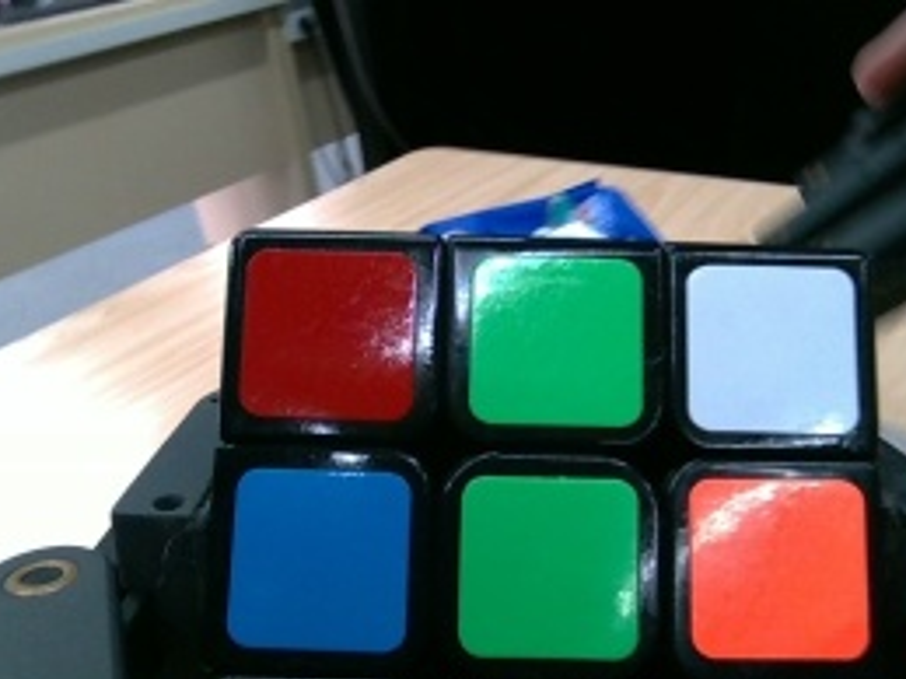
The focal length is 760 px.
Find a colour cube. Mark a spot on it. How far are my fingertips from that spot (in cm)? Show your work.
Where the fingertips would meet: at (493, 433), depth ≈ 11.2 cm
Colour cube: at (543, 610), depth ≈ 7.1 cm
Ahead = object depth - fingertip depth = 7.1 - 11.2 = -4.1 cm
Right of the fingertips ≈ 0.1 cm
Down from the fingertips ≈ 1.6 cm
Total distance = √(ahead² + right² + down²) = √((-4.1)² + 0.1² + 1.6²) = 4.4 cm
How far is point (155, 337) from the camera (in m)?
0.446
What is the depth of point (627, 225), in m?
0.375
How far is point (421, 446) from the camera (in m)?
0.074
